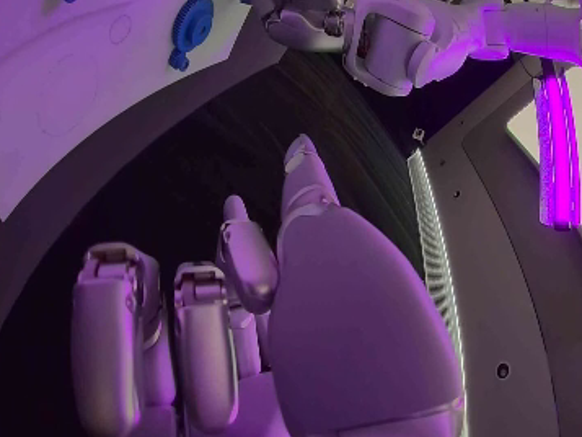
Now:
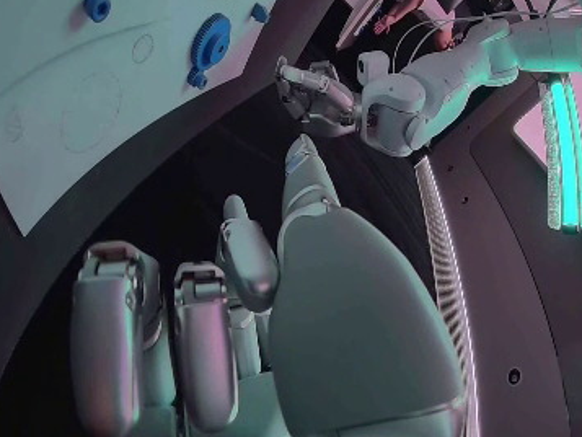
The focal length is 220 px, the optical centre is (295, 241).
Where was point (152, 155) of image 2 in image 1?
[134, 139]
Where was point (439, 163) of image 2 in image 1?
[431, 157]
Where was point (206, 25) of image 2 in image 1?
[187, 5]
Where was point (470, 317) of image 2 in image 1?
[459, 311]
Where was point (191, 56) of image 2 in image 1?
[172, 37]
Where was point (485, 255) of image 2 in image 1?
[475, 249]
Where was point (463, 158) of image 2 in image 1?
[456, 153]
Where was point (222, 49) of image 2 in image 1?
[204, 31]
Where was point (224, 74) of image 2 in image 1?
[208, 57]
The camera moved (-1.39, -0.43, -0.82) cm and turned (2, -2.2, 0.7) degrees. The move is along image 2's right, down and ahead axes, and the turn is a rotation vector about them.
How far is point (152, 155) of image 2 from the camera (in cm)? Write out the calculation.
In image 1: (134, 139)
Lens distortion: too large to triangulate
Depth by eye ~ 28.4 cm
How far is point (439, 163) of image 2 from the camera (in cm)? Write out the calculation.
In image 1: (431, 157)
Lens distortion: too large to triangulate
Depth by eye ~ 220.2 cm
